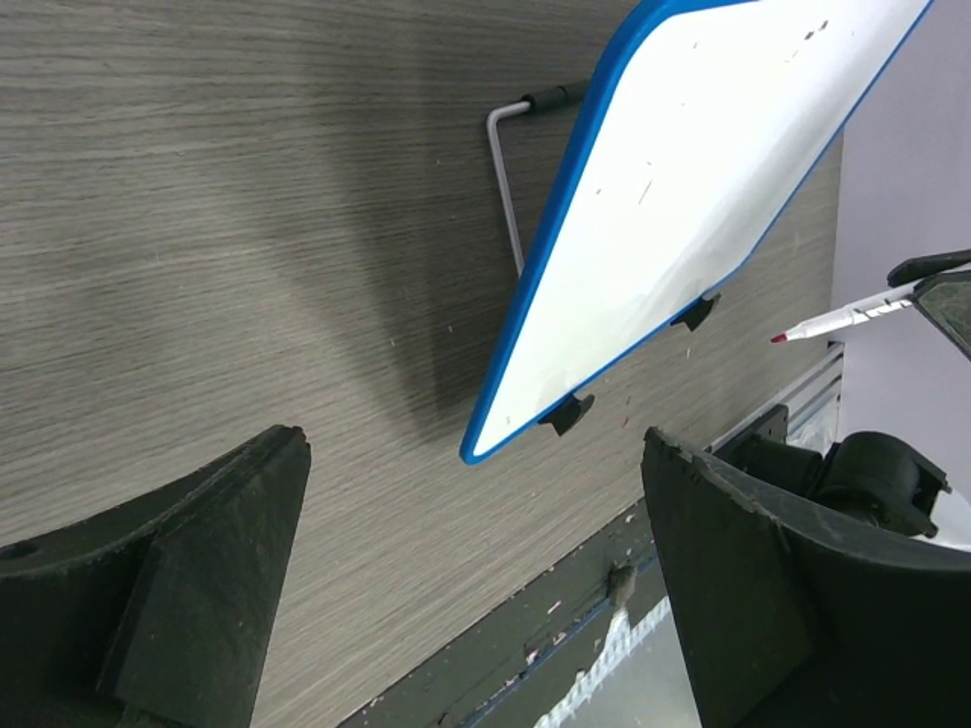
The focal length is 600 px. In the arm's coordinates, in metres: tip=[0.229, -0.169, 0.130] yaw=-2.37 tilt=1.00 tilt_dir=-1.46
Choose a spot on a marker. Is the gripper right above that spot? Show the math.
Marker: at (895, 299)
Spot straight below the gripper: (270, 382)
Gap right in the image ≈ 0.225 m
Gap up in the image ≈ 0.031 m
Image right, in the arm's axes = (cos(yaw), sin(yaw)) = (cos(-2.37), sin(-2.37)) = (-0.717, -0.697)
Image up, in the arm's axes = (-sin(yaw), cos(yaw)) = (0.697, -0.717)
Move = gap right · image right + gap up · image up = 0.225 · (-0.717, -0.697) + 0.031 · (0.697, -0.717) = (-0.140, -0.179) m
Target = tip + move = (0.229, -0.169) + (-0.140, -0.179) = (0.089, -0.348) m
Length of the move = √((-0.140)² + (-0.179)²) = 0.227 m
Lined up (within 0.02 m)? 0.227 ≥ 0.02, so no
